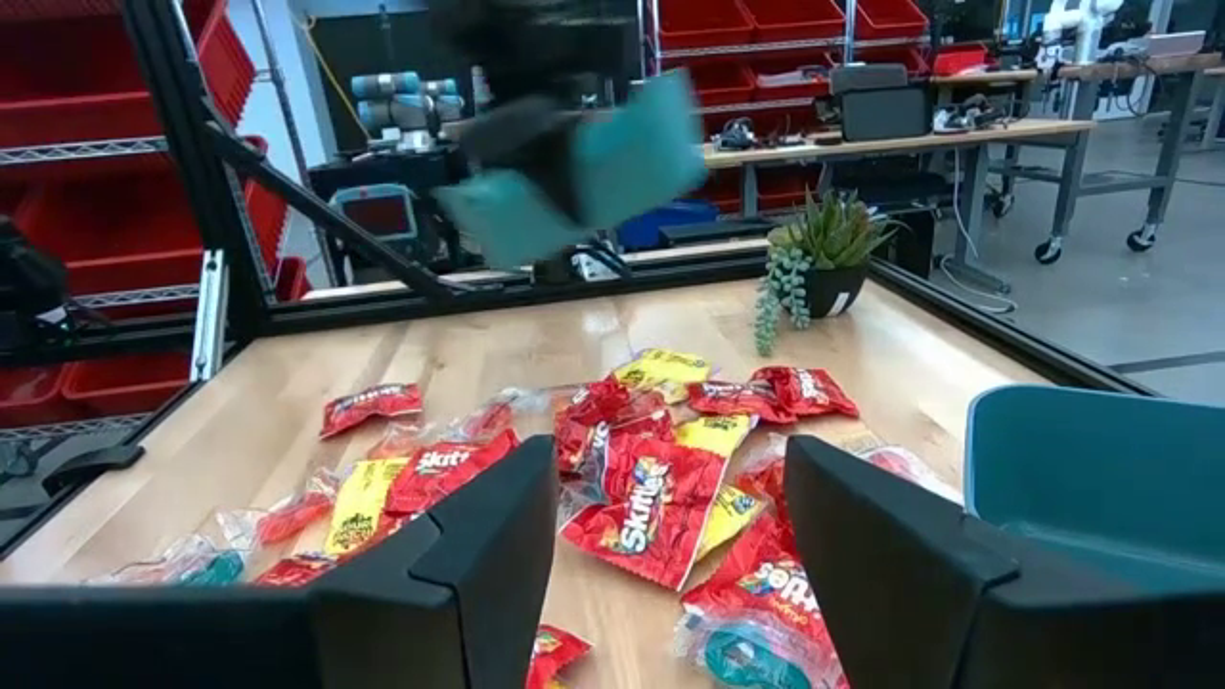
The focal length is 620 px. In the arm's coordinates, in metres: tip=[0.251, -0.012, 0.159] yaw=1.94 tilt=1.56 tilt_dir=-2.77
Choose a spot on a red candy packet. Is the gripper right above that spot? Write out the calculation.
Red candy packet: pixel (389, 400)
Spot straight below the gripper: below the picture
Offset right in the picture: about -0.214 m
Offset up in the picture: about 0.365 m
Picture right, in the arm's axes = (cos(yaw), sin(yaw)) = (cos(1.94), sin(1.94)) = (-0.361, 0.933)
Picture up, in the arm's axes = (-sin(yaw), cos(yaw)) = (-0.933, -0.361)
Move = offset right * picture right + offset up * picture up = -0.214 * (-0.361, 0.933) + 0.365 * (-0.933, -0.361) = (-0.263, -0.331) m
Target = tip + move = (0.251, -0.012) + (-0.263, -0.331) = (-0.012, -0.343) m
Distance to move = sqrt((-0.263)^2 + (-0.331)^2) = 0.423 m
Lined up (within 0.02 m)? 0.423 >= 0.02, so no
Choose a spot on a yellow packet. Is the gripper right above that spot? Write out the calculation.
Yellow packet: pixel (364, 490)
Spot straight below the gripper: below the picture
Offset right in the picture: about -0.183 m
Offset up in the picture: about 0.231 m
Picture right, in the arm's axes = (cos(yaw), sin(yaw)) = (cos(1.94), sin(1.94)) = (-0.361, 0.933)
Picture up, in the arm's axes = (-sin(yaw), cos(yaw)) = (-0.933, -0.361)
Move = offset right * picture right + offset up * picture up = -0.183 * (-0.361, 0.933) + 0.231 * (-0.933, -0.361) = (-0.149, -0.254) m
Target = tip + move = (0.251, -0.012) + (-0.149, -0.254) = (0.102, -0.266) m
Distance to move = sqrt((-0.149)^2 + (-0.254)^2) = 0.294 m
Lined up (within 0.02 m)? 0.294 >= 0.02, so no
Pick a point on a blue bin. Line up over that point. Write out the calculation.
Blue bin: pixel (1095, 466)
Spot straight below the gripper: below the picture
Offset right in the picture: about 0.207 m
Offset up in the picture: about 0.159 m
Picture right, in the arm's axes = (cos(yaw), sin(yaw)) = (cos(1.94), sin(1.94)) = (-0.361, 0.933)
Picture up, in the arm's axes = (-sin(yaw), cos(yaw)) = (-0.933, -0.361)
Move = offset right * picture right + offset up * picture up = 0.207 * (-0.361, 0.933) + 0.159 * (-0.933, -0.361) = (-0.223, 0.136) m
Target = tip + move = (0.251, -0.012) + (-0.223, 0.136) = (0.028, 0.124) m
Distance to move = sqrt((-0.223)^2 + 0.136^2) = 0.261 m
Already lined up (within 0.02 m)? 0.261 >= 0.02, so no
